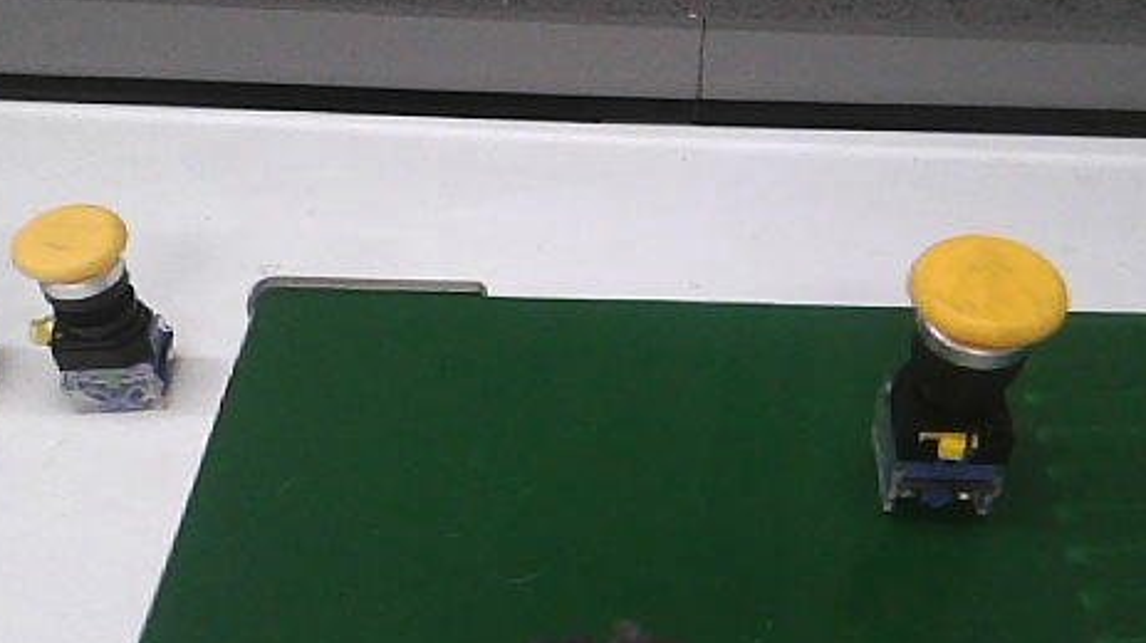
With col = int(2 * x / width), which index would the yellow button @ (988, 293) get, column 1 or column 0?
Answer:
Column 1.
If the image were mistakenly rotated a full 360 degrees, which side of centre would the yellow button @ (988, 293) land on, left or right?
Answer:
Right.
